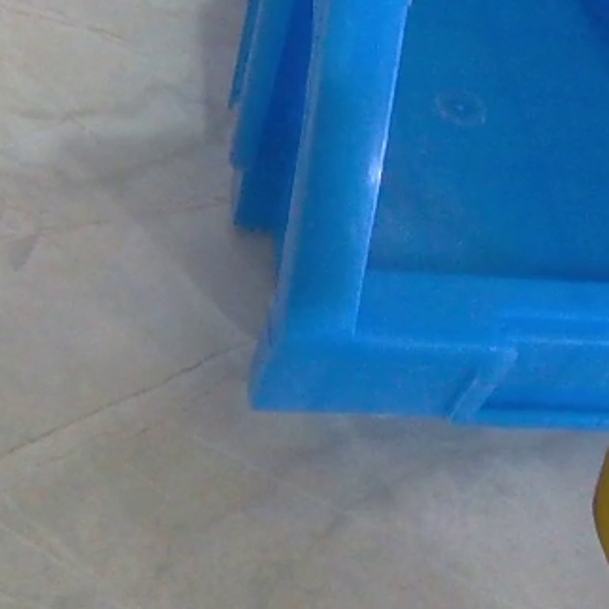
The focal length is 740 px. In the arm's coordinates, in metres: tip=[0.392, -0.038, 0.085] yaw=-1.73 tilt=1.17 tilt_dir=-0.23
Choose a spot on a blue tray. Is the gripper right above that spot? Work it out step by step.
Blue tray: pixel (532, 93)
Where the gripper would land: (174, 607)
Offset right in the picture ~ 0.117 m
Offset up in the picture ~ 0.156 m
Picture right, in the arm's axes = (cos(yaw), sin(yaw)) = (cos(-1.73), sin(-1.73)) = (-0.159, -0.987)
Picture up, in the arm's axes = (-sin(yaw), cos(yaw)) = (0.987, -0.159)
Move = offset right * picture right + offset up * picture up = 0.117 * (-0.159, -0.987) + 0.156 * (0.987, -0.159) = (0.135, -0.140) m
Goal = tip + move = (0.392, -0.038) + (0.135, -0.140) = (0.527, -0.178) m
Distance to move = sqrt(0.135**2 + (-0.140)**2) = 0.194 m
Lined up (within 0.02 m)? 0.194 >= 0.02, so no
